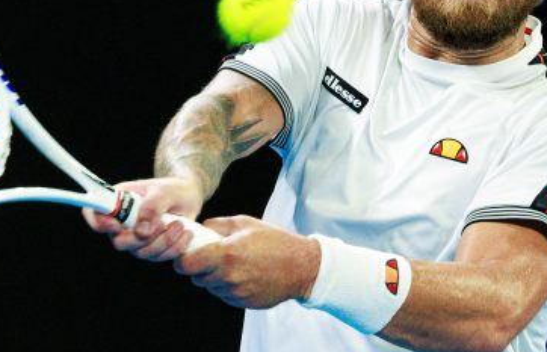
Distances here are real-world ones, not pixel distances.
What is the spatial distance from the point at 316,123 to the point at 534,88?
1.29 feet

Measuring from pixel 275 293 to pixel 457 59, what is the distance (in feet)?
4.55

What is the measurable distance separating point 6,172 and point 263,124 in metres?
2.64

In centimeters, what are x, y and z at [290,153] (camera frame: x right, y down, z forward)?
(3, -4, 632)

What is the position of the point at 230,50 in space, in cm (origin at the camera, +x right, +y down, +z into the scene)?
(-11, -32, 887)

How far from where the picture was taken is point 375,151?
6088 mm

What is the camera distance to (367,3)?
6.55m

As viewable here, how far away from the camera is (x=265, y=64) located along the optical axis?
623 centimetres

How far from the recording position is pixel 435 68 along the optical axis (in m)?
6.23

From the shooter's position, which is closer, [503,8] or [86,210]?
[86,210]

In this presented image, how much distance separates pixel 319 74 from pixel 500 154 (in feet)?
1.59

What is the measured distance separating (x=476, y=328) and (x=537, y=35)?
125 centimetres

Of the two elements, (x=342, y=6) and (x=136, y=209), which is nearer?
(x=136, y=209)

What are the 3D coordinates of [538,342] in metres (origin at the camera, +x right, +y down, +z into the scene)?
(0.46, 0.29, 6.11)

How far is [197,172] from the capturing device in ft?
18.5

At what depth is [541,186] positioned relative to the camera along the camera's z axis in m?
5.68

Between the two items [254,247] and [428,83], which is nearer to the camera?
[254,247]

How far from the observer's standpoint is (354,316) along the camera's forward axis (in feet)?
16.8

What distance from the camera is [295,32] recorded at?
6390 mm

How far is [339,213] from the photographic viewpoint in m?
6.01

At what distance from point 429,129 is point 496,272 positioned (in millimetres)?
735
